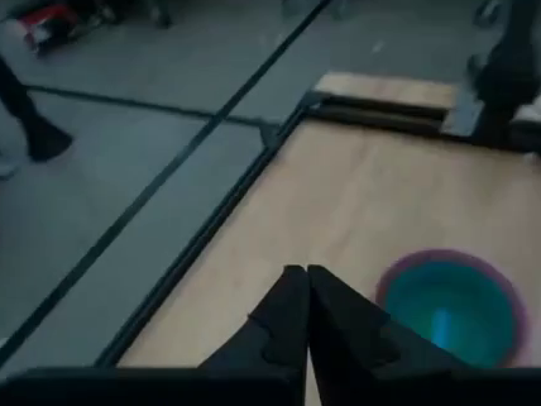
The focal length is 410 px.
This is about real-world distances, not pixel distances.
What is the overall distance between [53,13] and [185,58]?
54.92 inches

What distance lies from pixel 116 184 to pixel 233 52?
1319 mm

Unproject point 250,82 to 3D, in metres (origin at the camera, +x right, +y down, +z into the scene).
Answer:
(-0.113, -0.692, 2.385)

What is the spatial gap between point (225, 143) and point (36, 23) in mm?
2380

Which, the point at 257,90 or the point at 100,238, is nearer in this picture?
the point at 100,238

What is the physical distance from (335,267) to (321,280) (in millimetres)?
529

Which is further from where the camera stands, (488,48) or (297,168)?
(488,48)

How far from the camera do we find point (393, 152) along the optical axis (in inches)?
30.00

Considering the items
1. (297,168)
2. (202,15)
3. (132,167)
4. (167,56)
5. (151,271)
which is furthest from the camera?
(202,15)

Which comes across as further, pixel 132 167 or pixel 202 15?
pixel 202 15

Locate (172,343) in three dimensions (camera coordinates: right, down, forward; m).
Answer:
(-0.139, 0.199, 0.574)

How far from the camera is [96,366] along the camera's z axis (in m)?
0.549

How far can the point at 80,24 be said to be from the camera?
3589mm

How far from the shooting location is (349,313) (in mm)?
77

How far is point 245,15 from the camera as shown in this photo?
325.8 centimetres

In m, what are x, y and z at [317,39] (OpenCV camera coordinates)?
(0.315, -1.083, 2.745)

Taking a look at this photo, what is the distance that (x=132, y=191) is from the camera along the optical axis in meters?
1.993

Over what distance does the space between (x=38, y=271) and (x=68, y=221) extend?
0.921 feet

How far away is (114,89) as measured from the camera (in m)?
2.805

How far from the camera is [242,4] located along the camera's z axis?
11.276ft

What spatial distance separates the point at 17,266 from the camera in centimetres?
179.1

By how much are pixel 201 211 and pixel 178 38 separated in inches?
76.43

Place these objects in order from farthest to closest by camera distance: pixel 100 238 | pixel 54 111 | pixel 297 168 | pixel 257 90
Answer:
pixel 54 111
pixel 257 90
pixel 100 238
pixel 297 168
